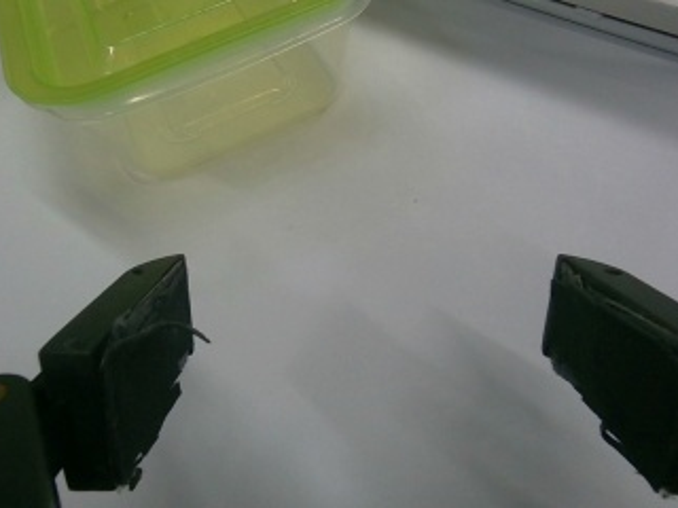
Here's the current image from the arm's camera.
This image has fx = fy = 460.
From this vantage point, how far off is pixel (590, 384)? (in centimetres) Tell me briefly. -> 8.1 centimetres from the camera.
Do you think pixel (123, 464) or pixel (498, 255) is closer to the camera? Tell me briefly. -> Pixel (123, 464) is closer.
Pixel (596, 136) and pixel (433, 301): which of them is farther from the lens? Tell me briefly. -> Pixel (596, 136) is the more distant one.
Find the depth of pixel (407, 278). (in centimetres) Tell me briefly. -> About 13.8 centimetres.
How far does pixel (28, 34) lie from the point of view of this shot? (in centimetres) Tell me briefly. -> The camera is 13.2 centimetres from pixel (28, 34).
